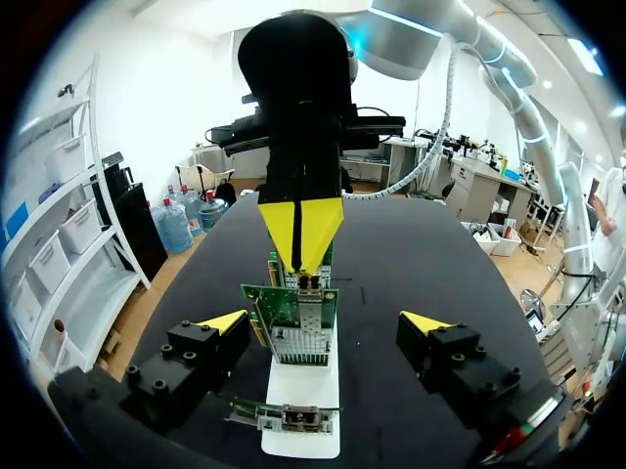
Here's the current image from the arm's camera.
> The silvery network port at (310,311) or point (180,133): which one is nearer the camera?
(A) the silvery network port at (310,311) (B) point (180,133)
(A)
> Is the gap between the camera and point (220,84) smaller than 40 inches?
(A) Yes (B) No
(B)
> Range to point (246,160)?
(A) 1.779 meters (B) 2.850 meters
(B)
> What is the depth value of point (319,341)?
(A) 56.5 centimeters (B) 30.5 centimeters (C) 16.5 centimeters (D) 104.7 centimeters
(C)
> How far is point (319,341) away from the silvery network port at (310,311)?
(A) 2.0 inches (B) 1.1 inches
(A)
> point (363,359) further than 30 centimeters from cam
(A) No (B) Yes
(A)
